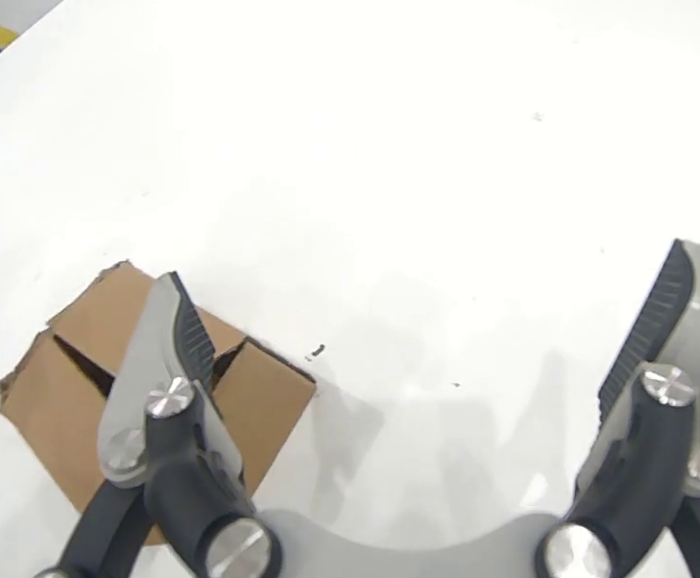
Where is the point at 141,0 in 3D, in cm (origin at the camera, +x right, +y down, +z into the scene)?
(-21.2, -29.4, 46.1)

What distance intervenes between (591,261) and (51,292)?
13.44 inches

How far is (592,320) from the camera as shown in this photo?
232 mm

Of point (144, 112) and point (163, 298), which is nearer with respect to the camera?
point (163, 298)

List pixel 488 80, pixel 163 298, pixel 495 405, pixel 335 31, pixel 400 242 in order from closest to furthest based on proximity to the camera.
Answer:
pixel 163 298 < pixel 495 405 < pixel 400 242 < pixel 488 80 < pixel 335 31

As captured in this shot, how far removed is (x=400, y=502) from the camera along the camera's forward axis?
22.0cm

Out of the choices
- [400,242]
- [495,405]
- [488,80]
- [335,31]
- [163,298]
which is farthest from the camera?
[335,31]

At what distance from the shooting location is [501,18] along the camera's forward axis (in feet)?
1.109

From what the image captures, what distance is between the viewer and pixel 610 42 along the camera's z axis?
305 millimetres

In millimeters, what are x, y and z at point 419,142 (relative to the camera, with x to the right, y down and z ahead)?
(50, -100, 305)

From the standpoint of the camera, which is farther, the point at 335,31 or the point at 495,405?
the point at 335,31

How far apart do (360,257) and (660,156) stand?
0.640 ft

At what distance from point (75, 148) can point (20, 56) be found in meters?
0.184

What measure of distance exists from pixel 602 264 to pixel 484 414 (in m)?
0.106

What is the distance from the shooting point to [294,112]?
1.123 feet

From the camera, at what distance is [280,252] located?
293 millimetres

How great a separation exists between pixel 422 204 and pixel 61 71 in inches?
15.06

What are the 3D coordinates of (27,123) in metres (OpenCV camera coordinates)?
(-0.281, -0.144, 0.410)

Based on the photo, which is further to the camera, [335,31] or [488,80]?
[335,31]

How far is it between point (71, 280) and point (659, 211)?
1.223 ft

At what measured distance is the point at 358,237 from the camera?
0.932ft

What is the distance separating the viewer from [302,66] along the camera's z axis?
14.28 inches

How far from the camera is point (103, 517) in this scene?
0.275 ft
